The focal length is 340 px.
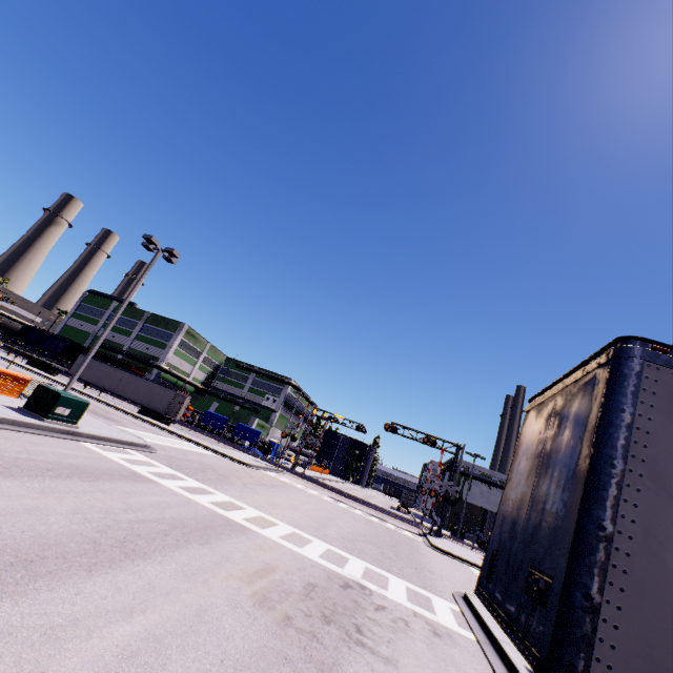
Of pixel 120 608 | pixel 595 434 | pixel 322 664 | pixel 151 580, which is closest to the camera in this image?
pixel 595 434

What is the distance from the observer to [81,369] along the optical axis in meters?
17.3

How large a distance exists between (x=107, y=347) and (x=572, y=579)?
224 ft

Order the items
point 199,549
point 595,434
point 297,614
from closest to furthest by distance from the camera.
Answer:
point 595,434 < point 297,614 < point 199,549

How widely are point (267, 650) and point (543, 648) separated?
3971 millimetres

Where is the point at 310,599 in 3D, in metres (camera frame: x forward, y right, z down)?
(7.03, -0.54, 5.50)

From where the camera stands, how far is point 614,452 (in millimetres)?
2754

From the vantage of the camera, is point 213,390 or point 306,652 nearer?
point 306,652

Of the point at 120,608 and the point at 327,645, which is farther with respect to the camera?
the point at 327,645

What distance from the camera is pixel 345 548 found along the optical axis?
42.6ft

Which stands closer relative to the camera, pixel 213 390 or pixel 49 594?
pixel 49 594

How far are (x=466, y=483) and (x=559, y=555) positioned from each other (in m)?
58.7

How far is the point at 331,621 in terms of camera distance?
6.42 metres

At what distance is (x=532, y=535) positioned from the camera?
3426mm

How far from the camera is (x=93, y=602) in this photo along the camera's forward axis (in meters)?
4.30

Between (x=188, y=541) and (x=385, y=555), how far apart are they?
10.3 meters

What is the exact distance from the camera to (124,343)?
2331 inches

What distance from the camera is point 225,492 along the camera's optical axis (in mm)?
14312

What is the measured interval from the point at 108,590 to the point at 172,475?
379 inches

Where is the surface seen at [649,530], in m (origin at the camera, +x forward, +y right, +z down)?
(2.51, 2.33, 1.45)

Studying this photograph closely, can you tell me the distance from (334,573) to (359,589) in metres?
0.82

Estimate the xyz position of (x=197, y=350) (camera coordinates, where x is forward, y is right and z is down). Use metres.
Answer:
(63.81, -26.42, 2.69)

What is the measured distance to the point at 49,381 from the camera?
33.6 meters
